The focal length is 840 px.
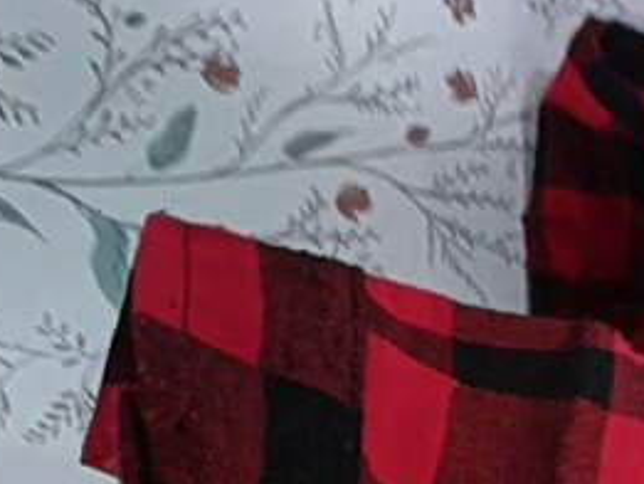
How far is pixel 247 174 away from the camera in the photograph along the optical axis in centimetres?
32.9

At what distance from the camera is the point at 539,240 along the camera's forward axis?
1.142ft

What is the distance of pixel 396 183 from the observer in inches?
13.55

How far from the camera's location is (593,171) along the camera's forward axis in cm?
34.3

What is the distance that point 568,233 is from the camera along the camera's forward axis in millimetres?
343

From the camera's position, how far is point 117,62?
324mm

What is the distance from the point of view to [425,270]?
1.115 feet

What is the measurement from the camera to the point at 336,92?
1.134ft

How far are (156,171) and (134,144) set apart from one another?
0.55 inches

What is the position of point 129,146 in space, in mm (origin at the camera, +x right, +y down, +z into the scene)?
(-75, -37, 319)

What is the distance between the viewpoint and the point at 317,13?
1.151 ft

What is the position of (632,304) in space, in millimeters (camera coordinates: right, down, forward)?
(127, 27, 329)

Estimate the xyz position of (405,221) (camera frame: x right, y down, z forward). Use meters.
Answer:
(0.034, -0.008, 0.342)
